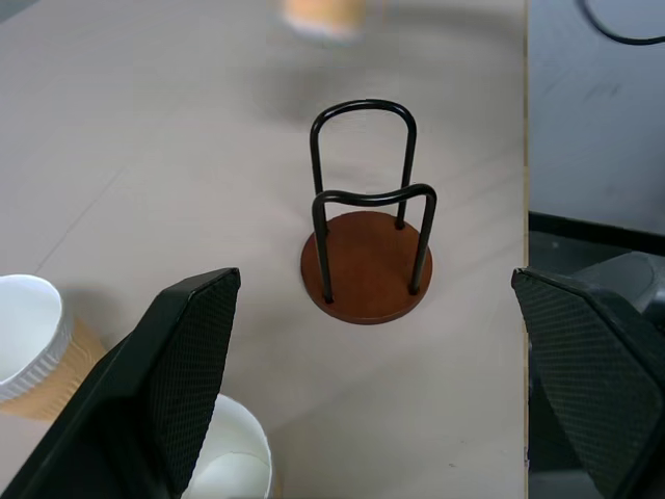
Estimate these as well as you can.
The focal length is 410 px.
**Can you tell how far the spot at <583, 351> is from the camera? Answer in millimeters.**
76 millimeters

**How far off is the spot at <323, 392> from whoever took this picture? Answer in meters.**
0.274 meters

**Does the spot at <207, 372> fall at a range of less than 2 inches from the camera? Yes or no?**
no

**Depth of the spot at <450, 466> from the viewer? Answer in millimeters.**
246 millimeters

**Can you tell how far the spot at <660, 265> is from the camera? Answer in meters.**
0.372 meters

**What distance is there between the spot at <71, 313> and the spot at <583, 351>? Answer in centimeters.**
24.6 centimeters

